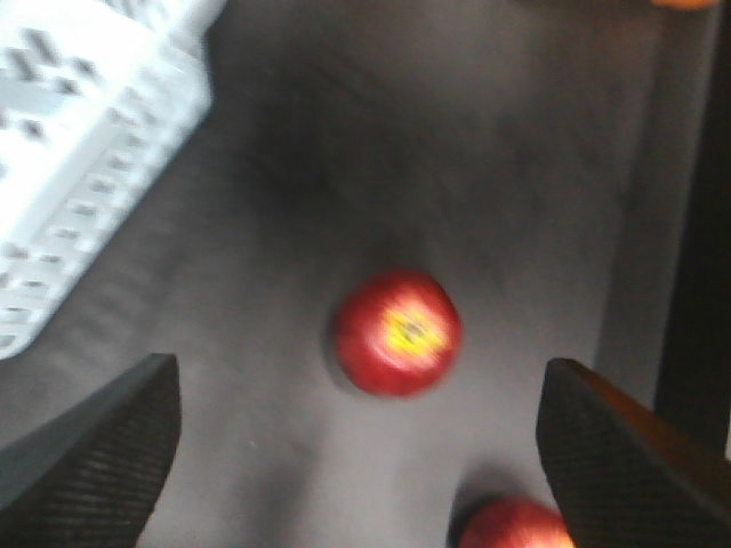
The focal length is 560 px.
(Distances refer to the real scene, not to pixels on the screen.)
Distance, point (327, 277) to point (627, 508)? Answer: Around 302 millimeters.
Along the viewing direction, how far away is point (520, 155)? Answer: Around 414 millimeters.
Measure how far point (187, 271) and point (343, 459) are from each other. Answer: Around 158 millimeters.
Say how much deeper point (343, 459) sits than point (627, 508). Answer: Around 273 millimeters.
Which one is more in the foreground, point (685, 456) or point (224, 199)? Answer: Point (685, 456).
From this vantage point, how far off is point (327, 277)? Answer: Around 381 millimeters.
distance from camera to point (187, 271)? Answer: Around 370 millimeters.
